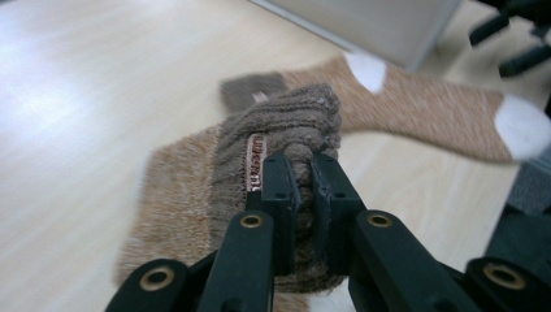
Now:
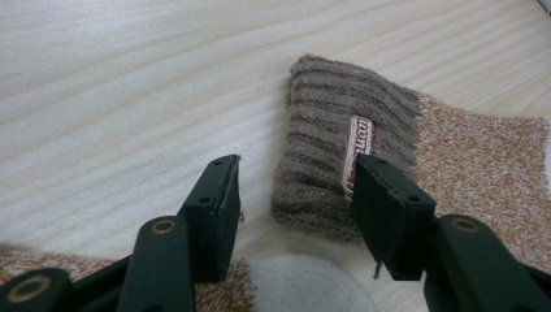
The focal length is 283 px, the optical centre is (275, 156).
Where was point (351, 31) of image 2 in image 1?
[174, 74]
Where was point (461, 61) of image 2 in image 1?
[242, 68]
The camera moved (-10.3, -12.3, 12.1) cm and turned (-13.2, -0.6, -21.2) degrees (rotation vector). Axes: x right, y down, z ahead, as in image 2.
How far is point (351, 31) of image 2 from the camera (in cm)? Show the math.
In image 1: (174, 74)
Lens distortion: small
With the camera's turn undone = (174, 74) rotated by (13.2, 0.6, 21.2) degrees = (219, -37)
Disparity in x = 219 - 351 = -132 px
Pixels from centre = 219 - 275 = -56 px
Depth = (focal length * move right - pixels from centre * move ahead) / disparity = (283 * (-10.3) - (-56) * 12.1) / (-132) = (-2914.9 - (-677.6)) / (-132) = -2237.3 / (-132) = 16.9 cm
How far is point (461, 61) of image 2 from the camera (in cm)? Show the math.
In image 1: (242, 68)
Lens distortion: small
With the camera's turn undone = (242, 68) rotated by (13.2, 0.6, 21.2) degrees = (292, -15)
Disparity in x = 292 - 461 = -169 px
Pixels from centre = 292 - 275 = 17 px
Depth = (focal length * move right - pixels from centre * move ahead) / disparity = (283 * (-10.3) - 17 * 12.1) / (-169) = (-2914.9 - 205.7) / (-169) = -3120.6 / (-169) = 18.5 cm
